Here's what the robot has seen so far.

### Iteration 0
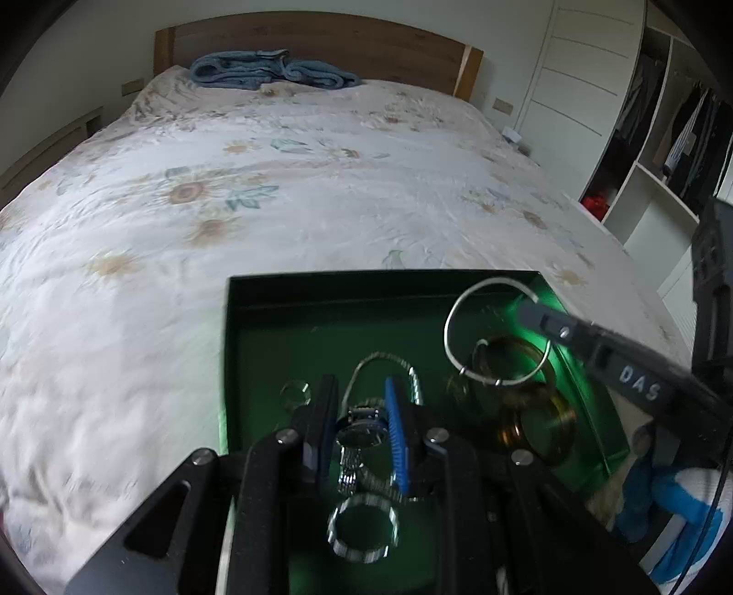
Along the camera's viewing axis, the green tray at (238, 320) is 0.185m out.

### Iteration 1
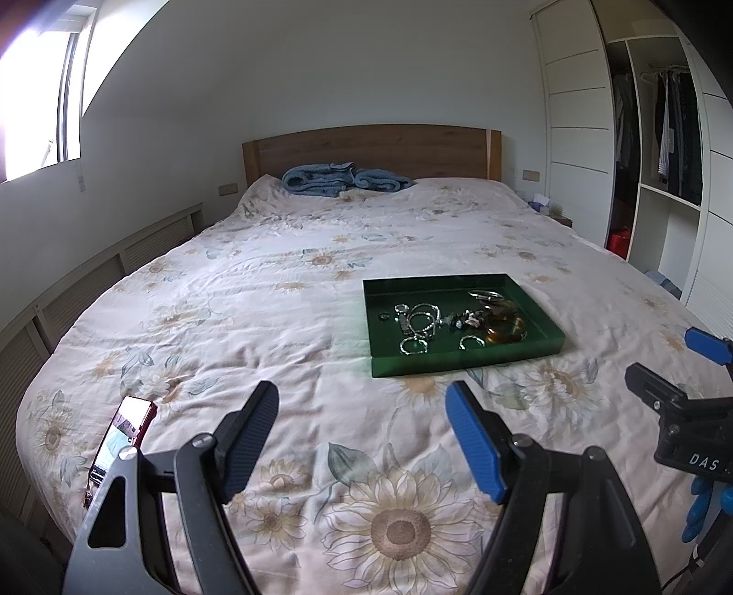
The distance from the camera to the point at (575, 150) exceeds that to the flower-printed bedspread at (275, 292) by 0.775m.
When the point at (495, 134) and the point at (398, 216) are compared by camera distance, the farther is the point at (495, 134).
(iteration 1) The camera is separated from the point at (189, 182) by 1.734m.
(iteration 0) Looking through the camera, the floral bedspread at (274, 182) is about 0.343m away.

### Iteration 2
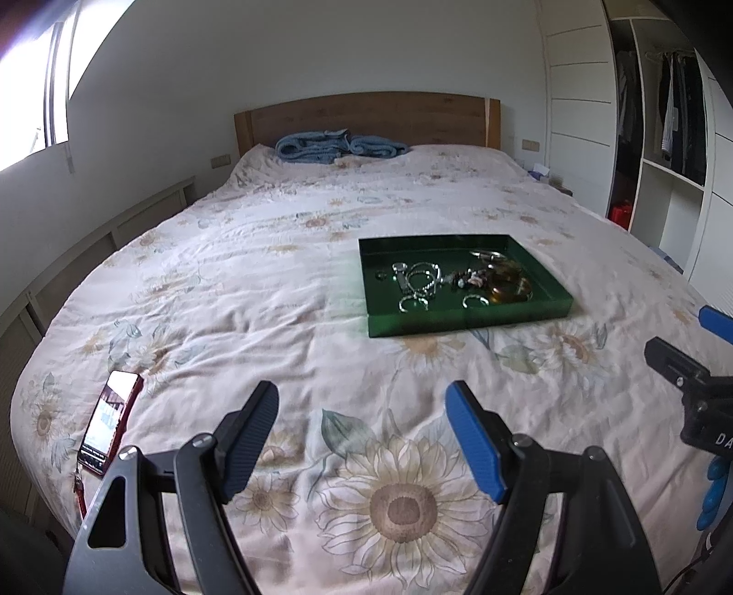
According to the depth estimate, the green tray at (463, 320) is 0.325m from the camera.
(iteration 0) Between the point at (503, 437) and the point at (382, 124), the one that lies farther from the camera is the point at (382, 124).
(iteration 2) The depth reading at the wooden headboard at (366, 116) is 1.546m.
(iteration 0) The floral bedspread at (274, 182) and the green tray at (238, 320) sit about 0.240m from each other.
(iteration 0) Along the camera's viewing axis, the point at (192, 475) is 0.053m out.
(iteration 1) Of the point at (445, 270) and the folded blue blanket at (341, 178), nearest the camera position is the point at (445, 270).
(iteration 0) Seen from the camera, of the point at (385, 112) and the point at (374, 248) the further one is the point at (385, 112).
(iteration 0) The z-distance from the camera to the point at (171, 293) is 0.198m.
